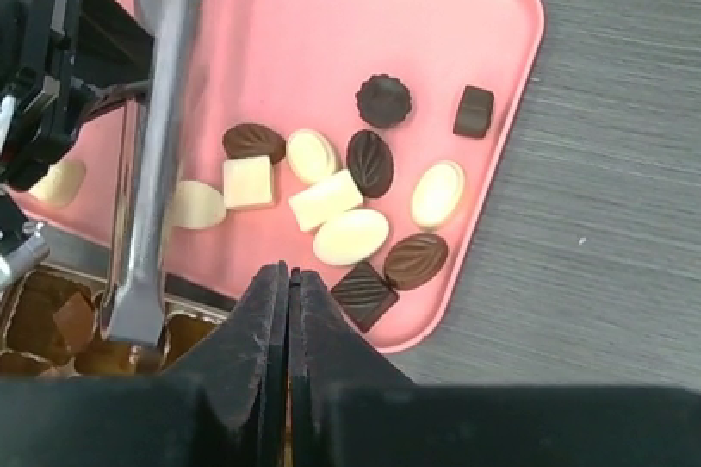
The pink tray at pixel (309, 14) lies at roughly 40.5 centimetres from the camera.
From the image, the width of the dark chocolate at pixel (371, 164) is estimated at 2.4 centimetres.
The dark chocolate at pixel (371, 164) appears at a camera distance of 35.4 centimetres.
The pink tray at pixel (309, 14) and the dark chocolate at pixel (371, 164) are 11.1 centimetres apart.
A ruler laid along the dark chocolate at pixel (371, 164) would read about 3.5 centimetres.
